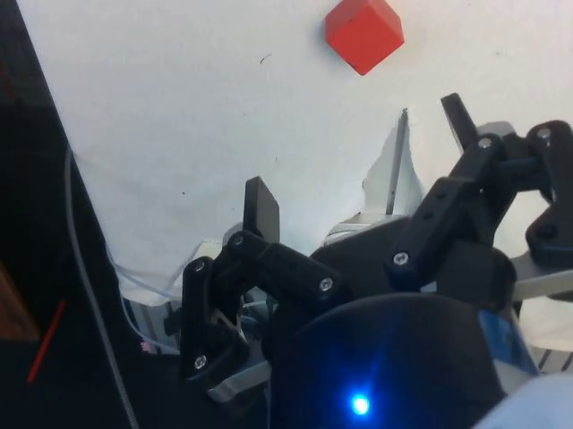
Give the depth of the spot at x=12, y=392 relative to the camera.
About 948 mm.
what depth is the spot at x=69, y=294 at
About 1088 mm.
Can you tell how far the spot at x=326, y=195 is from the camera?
About 668 mm.
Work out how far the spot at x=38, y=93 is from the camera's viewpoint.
About 1525 mm.
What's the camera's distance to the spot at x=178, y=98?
About 590 mm.
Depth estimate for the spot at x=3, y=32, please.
About 1403 mm.
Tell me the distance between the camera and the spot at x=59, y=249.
About 1152 mm.
